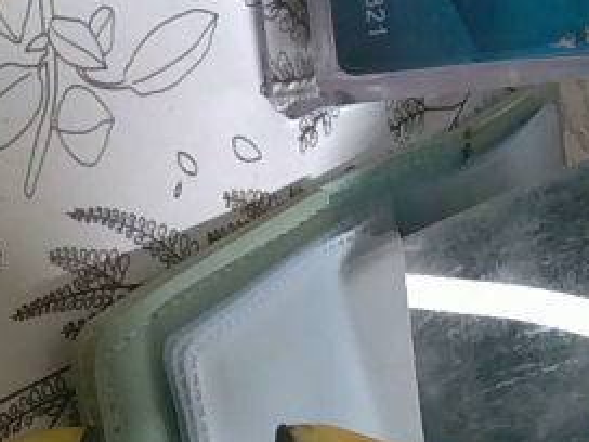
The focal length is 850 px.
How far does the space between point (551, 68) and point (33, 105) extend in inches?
2.69

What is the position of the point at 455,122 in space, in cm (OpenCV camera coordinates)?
(3.3, -2.1, 18.1)

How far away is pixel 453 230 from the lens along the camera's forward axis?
140 millimetres

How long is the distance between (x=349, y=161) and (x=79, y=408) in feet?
0.226

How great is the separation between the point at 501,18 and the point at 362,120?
4.3 cm

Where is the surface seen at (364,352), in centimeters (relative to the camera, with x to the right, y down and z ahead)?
(1.0, 2.0, 13.7)

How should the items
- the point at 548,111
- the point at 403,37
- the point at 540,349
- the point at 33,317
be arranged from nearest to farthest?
the point at 33,317 → the point at 403,37 → the point at 540,349 → the point at 548,111

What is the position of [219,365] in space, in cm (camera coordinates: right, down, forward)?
(-1.0, 1.8, 10.8)

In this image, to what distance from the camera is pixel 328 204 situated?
140 mm

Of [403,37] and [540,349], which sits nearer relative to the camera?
[403,37]

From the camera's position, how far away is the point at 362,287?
135 mm

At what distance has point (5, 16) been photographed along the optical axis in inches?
3.54

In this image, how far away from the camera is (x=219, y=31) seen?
0.120 metres

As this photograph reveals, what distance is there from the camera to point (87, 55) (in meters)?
0.100

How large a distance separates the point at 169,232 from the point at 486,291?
0.058 metres

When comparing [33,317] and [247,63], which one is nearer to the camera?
[33,317]

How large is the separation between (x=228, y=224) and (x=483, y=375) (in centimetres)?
5.2

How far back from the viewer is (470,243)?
0.142m

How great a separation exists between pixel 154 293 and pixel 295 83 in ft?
0.153

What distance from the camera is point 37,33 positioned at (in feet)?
0.308

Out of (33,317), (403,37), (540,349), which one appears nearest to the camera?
(33,317)

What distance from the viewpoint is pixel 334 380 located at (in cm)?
13.1
